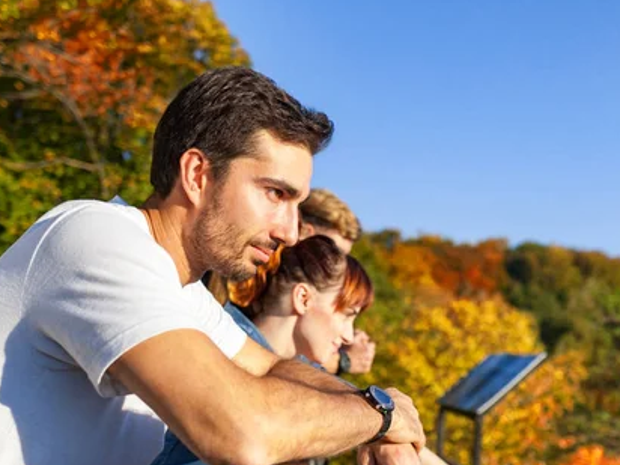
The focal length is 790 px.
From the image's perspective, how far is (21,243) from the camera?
4.56 ft

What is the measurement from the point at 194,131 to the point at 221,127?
6 cm

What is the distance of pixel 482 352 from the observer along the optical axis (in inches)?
859

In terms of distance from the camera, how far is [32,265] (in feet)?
4.39

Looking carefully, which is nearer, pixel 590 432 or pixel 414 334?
pixel 590 432

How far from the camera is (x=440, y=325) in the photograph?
21.8 meters

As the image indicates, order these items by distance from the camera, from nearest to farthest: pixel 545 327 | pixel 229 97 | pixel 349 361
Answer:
1. pixel 229 97
2. pixel 349 361
3. pixel 545 327

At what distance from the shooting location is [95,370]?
48.4 inches

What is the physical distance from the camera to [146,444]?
1.52m

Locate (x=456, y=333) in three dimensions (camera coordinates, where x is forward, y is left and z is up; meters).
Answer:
(21.86, -4.09, -2.81)

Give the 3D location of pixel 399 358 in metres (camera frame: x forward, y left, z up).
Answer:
(19.79, -2.25, -3.18)

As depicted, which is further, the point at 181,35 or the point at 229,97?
the point at 181,35

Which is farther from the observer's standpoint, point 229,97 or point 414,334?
point 414,334

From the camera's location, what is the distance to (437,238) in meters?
53.3

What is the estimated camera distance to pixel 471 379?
4.85 m

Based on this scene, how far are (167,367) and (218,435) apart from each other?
0.12 meters

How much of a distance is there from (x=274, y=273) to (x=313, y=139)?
50.6 inches

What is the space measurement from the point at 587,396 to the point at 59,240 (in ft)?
86.9

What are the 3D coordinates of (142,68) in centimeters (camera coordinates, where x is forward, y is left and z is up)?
(1474, 305, 299)

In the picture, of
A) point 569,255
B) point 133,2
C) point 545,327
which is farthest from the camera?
point 569,255

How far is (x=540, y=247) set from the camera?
184ft

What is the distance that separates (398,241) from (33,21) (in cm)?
4070

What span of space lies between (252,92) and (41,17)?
395 inches
